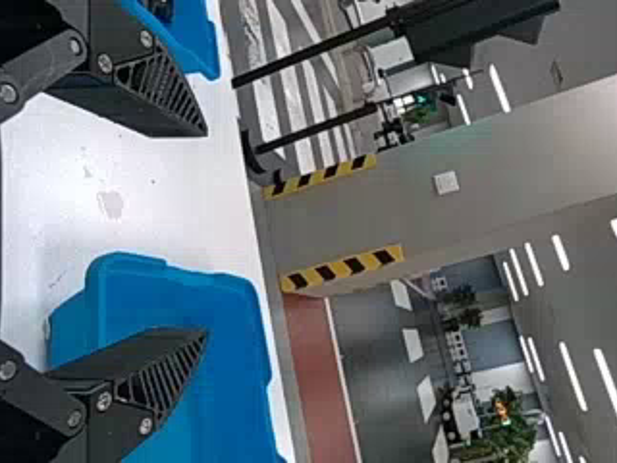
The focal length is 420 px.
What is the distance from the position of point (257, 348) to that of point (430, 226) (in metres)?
2.068

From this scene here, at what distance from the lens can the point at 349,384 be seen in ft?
11.592

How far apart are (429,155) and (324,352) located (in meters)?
1.726

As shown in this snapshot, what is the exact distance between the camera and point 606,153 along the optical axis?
83.67 inches

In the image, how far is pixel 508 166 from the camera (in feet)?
7.591

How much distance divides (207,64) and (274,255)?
2175 mm

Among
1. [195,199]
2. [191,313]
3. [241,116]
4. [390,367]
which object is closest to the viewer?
[191,313]

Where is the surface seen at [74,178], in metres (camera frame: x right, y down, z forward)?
(-0.220, -0.050, 0.418)

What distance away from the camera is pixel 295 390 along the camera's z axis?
2.499 m

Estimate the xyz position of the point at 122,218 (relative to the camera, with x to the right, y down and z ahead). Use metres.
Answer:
(-0.193, -0.013, 0.460)

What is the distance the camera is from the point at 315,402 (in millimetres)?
2868

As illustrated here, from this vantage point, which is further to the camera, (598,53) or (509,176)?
(598,53)

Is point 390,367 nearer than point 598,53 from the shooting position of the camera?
No

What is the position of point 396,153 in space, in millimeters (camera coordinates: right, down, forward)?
(558, -493, 2600)

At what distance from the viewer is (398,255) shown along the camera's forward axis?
243.9 cm

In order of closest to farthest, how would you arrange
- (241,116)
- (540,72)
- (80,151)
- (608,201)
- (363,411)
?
1. (80,151)
2. (608,201)
3. (241,116)
4. (363,411)
5. (540,72)

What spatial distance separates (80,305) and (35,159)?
0.149m

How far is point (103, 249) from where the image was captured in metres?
0.423

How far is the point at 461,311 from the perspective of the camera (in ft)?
34.708

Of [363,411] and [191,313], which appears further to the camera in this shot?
[363,411]

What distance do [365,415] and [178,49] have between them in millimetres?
3744

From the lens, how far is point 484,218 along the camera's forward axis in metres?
2.296

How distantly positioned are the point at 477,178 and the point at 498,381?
1026.8 cm
